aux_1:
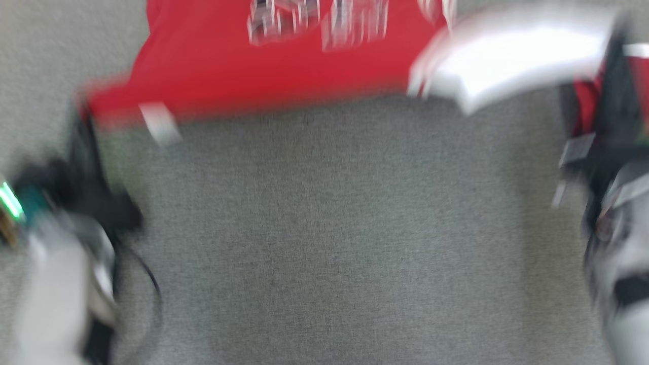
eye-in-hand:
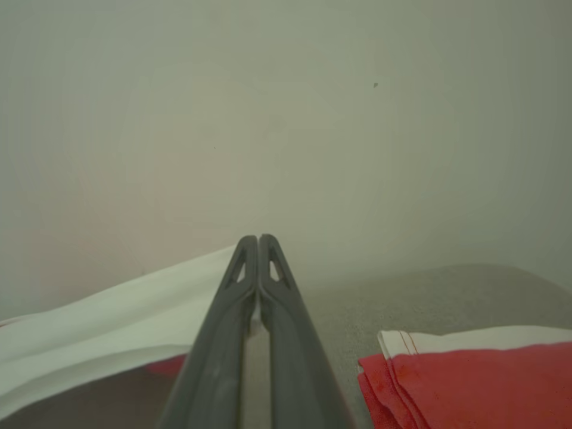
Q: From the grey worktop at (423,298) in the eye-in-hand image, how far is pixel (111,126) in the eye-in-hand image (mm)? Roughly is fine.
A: about 455 millimeters
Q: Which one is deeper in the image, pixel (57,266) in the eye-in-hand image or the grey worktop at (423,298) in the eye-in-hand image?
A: pixel (57,266) in the eye-in-hand image
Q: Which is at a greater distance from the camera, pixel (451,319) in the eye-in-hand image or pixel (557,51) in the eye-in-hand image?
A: pixel (557,51) in the eye-in-hand image
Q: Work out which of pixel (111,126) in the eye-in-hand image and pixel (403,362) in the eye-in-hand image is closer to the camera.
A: pixel (403,362) in the eye-in-hand image
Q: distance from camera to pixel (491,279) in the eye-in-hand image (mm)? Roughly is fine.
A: about 362 millimeters
